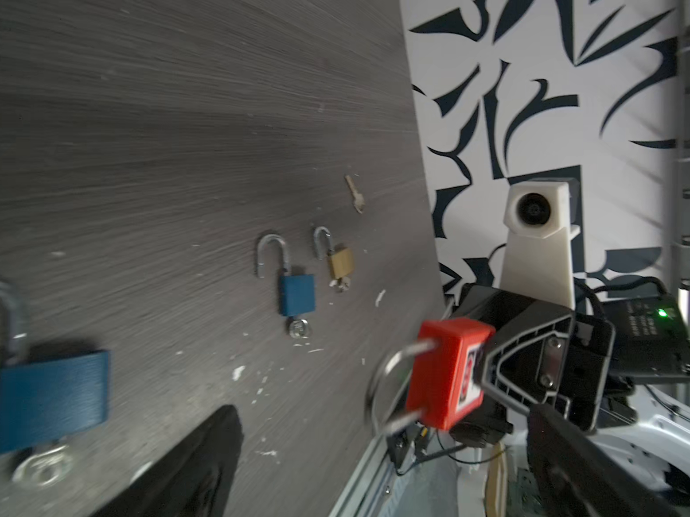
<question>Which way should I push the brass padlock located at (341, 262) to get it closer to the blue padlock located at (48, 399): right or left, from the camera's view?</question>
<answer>Left</answer>
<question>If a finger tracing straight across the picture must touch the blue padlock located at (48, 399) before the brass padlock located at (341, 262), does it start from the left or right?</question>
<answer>Left</answer>
